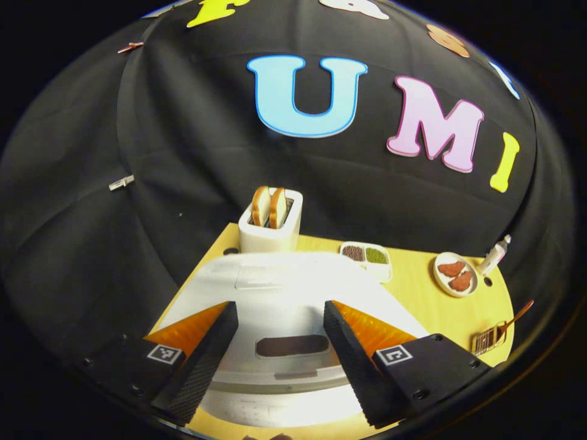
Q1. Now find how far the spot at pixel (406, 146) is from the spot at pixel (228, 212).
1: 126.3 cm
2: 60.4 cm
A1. 2

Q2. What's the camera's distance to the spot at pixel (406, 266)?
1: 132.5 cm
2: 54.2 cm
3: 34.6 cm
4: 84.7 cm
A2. 2

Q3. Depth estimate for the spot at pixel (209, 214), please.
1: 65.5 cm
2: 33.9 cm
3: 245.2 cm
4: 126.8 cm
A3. 1

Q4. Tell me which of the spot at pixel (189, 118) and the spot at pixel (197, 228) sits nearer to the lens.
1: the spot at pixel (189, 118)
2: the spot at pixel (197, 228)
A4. 1

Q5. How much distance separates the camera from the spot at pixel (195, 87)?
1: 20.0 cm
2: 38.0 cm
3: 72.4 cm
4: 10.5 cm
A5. 2

